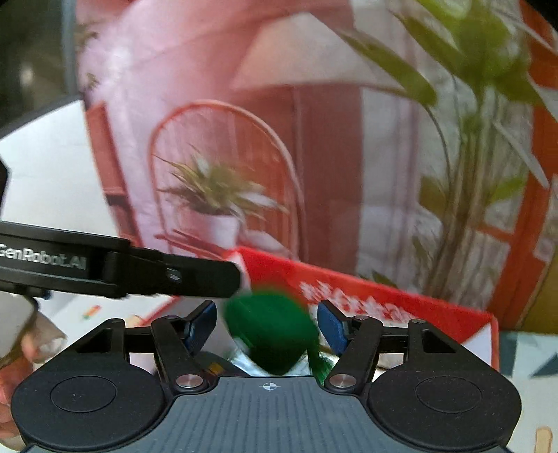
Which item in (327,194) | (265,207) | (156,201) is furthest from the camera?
(156,201)

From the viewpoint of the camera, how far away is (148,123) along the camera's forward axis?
53.1 centimetres

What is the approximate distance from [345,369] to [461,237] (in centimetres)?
41.0

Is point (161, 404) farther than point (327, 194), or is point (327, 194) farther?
point (327, 194)

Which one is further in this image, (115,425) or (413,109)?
(413,109)

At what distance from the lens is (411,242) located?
1.304ft

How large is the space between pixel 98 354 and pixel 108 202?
90.3 cm

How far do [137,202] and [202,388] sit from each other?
0.768 meters

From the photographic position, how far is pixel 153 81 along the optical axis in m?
0.460

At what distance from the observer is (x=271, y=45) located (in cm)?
32.9

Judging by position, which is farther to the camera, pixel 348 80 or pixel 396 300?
pixel 348 80

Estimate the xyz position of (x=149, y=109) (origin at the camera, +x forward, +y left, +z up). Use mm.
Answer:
(508, 276, 313)

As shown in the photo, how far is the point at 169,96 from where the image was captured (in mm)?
465

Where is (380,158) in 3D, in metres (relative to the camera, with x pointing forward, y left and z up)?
(0.356, -0.172, 0.129)

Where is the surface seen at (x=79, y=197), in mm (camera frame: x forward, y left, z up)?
(878, 792, 195)

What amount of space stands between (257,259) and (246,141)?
24.9 centimetres

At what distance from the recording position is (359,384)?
54 millimetres

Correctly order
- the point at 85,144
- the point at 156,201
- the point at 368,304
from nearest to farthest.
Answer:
the point at 368,304 < the point at 156,201 < the point at 85,144

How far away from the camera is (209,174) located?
1.733 feet

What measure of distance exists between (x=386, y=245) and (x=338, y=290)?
0.222 metres

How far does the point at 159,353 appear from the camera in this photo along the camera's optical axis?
0.223 ft

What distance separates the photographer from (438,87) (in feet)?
0.834

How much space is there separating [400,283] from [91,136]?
95.7cm
